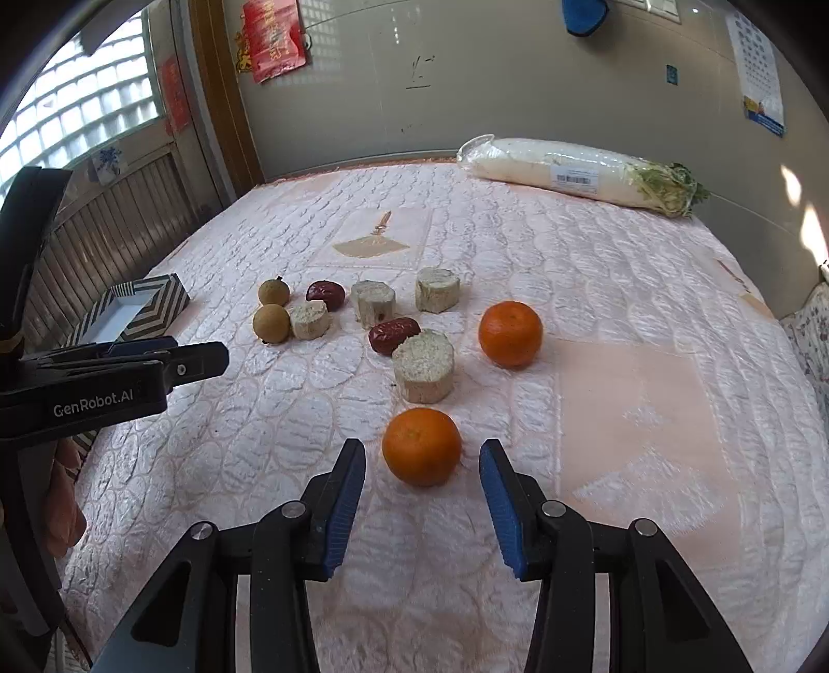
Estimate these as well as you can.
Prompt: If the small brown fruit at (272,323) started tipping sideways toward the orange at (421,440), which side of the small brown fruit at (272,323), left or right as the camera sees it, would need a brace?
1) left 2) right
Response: 2) right

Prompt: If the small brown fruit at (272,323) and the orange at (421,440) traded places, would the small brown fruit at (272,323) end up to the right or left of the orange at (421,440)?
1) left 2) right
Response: 2) right

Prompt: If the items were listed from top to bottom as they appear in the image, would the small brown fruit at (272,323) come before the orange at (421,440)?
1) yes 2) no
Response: 1) yes

